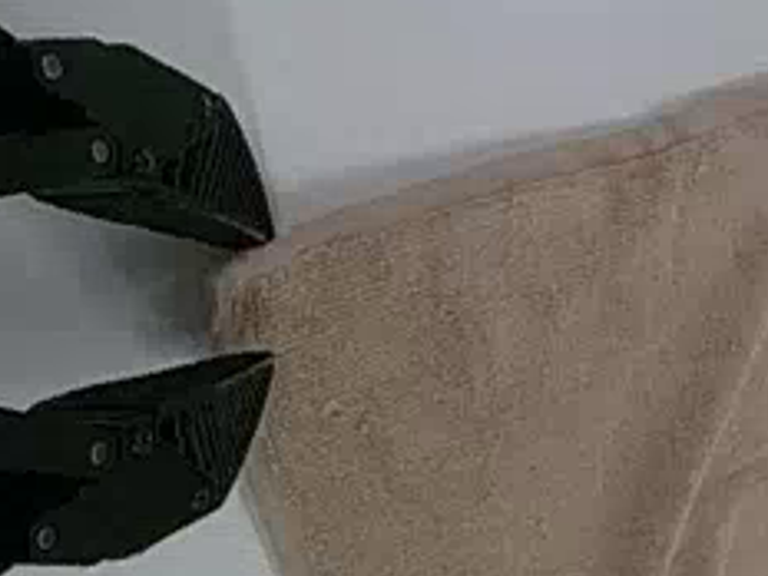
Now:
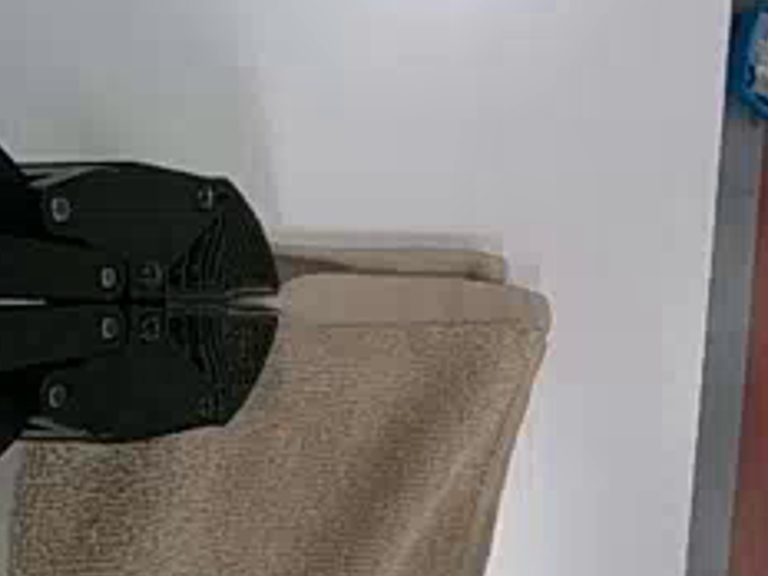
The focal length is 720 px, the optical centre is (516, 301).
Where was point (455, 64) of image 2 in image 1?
out of view
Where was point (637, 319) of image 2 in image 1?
out of view
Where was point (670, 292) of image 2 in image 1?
out of view
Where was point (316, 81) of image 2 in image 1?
out of view
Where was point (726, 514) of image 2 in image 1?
out of view
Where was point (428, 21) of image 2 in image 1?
out of view
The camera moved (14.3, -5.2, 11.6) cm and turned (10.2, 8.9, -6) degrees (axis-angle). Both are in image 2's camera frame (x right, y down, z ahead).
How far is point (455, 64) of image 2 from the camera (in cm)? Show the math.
Match in image 1: out of view, so can't triangulate
Depth ≈ 25.7 cm
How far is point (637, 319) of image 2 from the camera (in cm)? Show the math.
Match in image 1: out of view, so can't triangulate
Depth ≈ 35.0 cm
